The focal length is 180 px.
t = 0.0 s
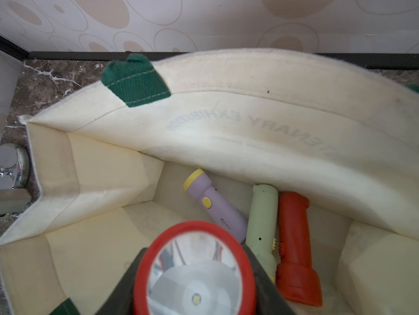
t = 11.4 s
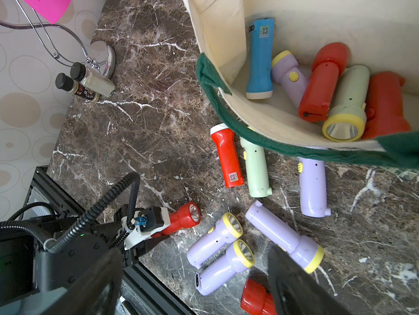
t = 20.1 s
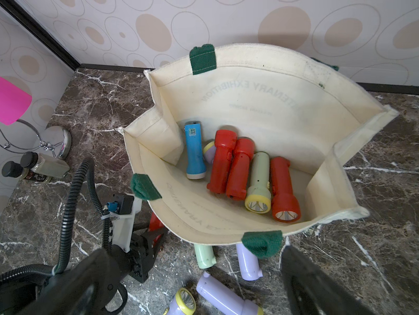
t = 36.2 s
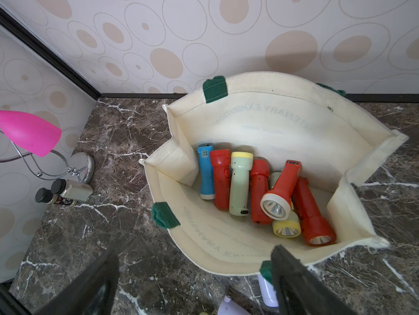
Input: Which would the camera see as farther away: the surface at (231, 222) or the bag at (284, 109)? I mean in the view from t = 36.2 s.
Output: surface at (231, 222)
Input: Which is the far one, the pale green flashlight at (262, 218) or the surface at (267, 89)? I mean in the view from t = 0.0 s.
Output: pale green flashlight at (262, 218)
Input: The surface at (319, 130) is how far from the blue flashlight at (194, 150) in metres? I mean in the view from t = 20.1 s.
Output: 0.229
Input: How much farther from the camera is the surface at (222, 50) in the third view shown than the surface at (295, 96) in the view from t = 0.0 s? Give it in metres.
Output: 0.158
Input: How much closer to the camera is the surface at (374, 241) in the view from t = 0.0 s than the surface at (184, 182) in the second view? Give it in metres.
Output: 0.207
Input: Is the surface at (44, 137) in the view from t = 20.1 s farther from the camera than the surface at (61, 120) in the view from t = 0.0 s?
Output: Yes.
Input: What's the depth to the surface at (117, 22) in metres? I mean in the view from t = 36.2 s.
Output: 0.432
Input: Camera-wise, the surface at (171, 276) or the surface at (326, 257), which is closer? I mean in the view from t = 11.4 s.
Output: surface at (326, 257)
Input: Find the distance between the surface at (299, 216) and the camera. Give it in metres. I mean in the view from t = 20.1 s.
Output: 0.310
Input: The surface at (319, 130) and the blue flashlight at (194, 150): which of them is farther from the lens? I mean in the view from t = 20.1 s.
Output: blue flashlight at (194, 150)
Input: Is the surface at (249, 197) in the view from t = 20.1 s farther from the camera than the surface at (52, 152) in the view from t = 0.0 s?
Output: Yes.
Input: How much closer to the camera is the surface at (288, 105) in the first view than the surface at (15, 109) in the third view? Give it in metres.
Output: 0.234
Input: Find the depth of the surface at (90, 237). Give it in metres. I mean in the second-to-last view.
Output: 0.436
